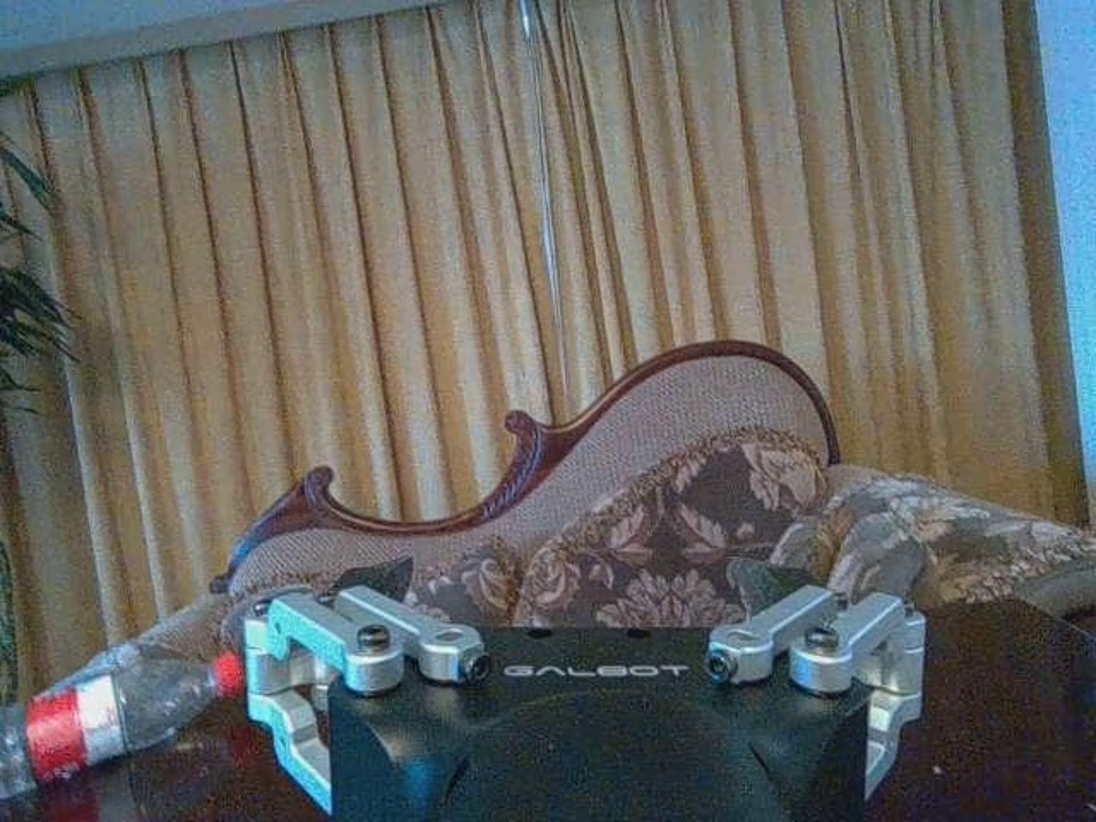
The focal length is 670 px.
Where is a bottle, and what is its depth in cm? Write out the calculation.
Position in the image: (120, 711)
Edge pixels: (100, 674), (128, 750)
Size in the image = √((128 − 100)² + (750 − 674)²) = 81 px
Real size ≈ 6.1 cm
Distance from the camera = focal length × real size / size in the image = 670 × 6.1 / 81 = 50.5 cm
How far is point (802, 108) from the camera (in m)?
2.231
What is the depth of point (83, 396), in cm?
237.0
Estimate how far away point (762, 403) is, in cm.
169.0
